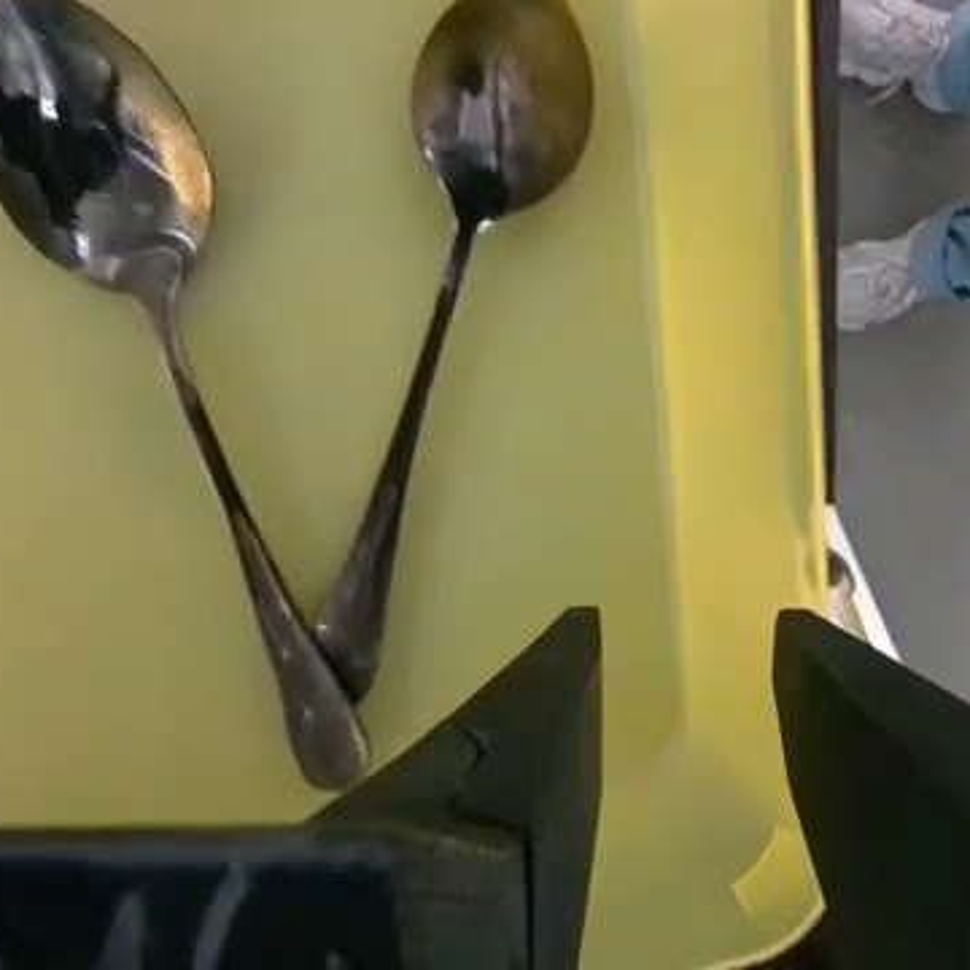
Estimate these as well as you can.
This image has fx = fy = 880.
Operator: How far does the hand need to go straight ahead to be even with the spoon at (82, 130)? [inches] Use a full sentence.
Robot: The fingertips would draw level with the spoon at (82, 130) after a forward move of 3.2 inches.
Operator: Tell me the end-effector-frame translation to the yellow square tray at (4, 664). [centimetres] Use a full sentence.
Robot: Measured from the fingertips in gripper coordinates, the yellow square tray at (4, 664) lies 14.4 centimetres left, 4.4 centimetres down and 6.8 centimetres forward.
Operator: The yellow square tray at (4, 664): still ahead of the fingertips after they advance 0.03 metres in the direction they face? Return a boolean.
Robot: True
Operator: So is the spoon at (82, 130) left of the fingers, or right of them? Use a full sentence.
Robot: Relative to the gripper, the spoon at (82, 130) is on the left.
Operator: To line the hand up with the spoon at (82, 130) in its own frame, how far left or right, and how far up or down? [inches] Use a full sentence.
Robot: In gripper coordinates, pointing the fingers straight at the spoon at (82, 130) calls for a shift of 4.4 inches left and 2.5 inches up.
